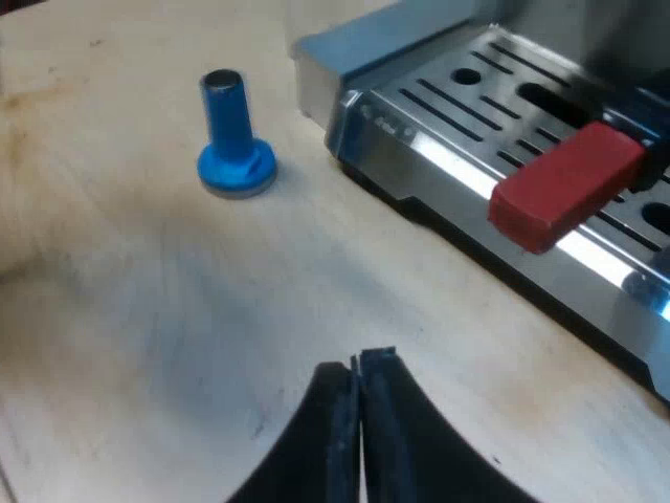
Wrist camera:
1. does the slotted drip grille at 492,94 exceed 60cm in distance from the camera
no
2. does pixel 51,237 exceed 20cm in distance from the camera
yes
3. does pixel 276,398 exceed 14cm in distance from the camera
yes
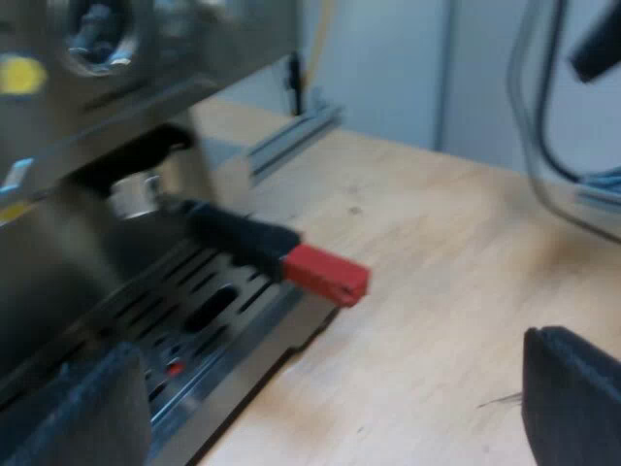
4. does the metal rail at 291,136 exceed 160cm in distance from the camera
no
5. does the drip tray at 194,311 exceed 20cm in distance from the camera
yes
6. does pixel 334,338 exceed 20cm in distance from the camera
yes
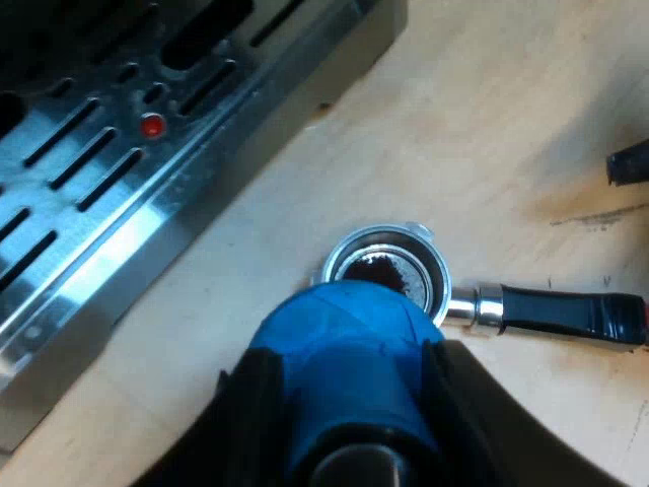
7. does the wooden bench at 486,122 exceed 20cm in distance from the camera
yes
8. does the holder at 390,270 exceed 20cm in distance from the camera
yes
9. does the dark handle at 564,308 exceed 40cm in distance from the camera
no
